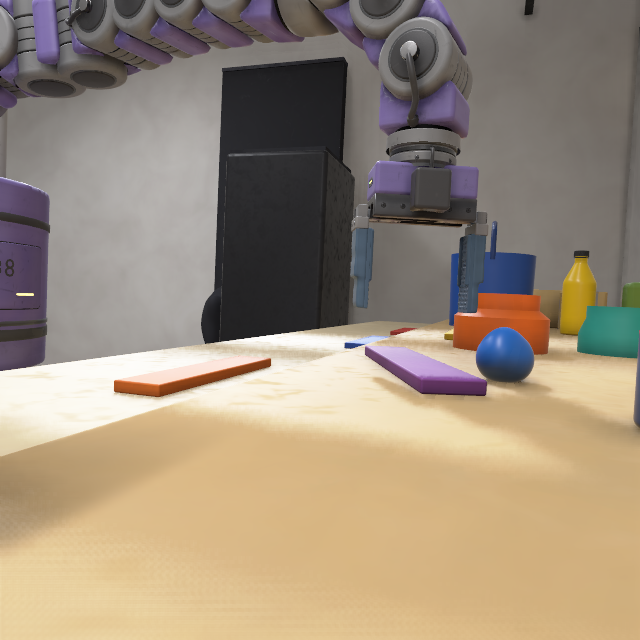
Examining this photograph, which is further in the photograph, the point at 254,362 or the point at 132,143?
the point at 132,143

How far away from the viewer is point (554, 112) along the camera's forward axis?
2.784 metres

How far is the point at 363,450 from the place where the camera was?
0.786 ft

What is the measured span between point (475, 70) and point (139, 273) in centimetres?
237.9

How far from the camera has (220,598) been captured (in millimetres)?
118

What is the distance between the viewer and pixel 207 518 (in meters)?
0.160

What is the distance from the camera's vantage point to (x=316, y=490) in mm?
187

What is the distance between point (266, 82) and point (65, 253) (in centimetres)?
183.5

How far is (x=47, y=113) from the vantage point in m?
3.769

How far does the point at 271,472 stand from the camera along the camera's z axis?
0.669ft

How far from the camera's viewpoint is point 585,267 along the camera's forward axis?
4.536ft

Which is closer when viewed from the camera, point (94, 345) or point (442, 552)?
point (442, 552)

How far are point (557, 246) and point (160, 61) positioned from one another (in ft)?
8.318

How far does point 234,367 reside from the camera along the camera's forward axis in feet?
2.057

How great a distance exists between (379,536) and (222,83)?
3445 millimetres

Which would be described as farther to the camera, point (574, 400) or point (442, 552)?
point (574, 400)

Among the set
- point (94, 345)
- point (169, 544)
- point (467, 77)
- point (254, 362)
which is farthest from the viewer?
point (94, 345)

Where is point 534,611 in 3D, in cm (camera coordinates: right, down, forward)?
(4.7, 6.4, 11.9)

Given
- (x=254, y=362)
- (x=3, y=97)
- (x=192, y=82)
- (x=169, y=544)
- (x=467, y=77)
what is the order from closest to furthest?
(x=169, y=544), (x=467, y=77), (x=254, y=362), (x=3, y=97), (x=192, y=82)

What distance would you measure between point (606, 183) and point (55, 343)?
3586 millimetres

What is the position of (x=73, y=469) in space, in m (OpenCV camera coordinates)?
(-0.090, 0.055, 0.197)

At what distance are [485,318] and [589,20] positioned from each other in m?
2.711

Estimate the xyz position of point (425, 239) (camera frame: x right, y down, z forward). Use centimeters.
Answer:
(58.7, -44.8, 299.9)
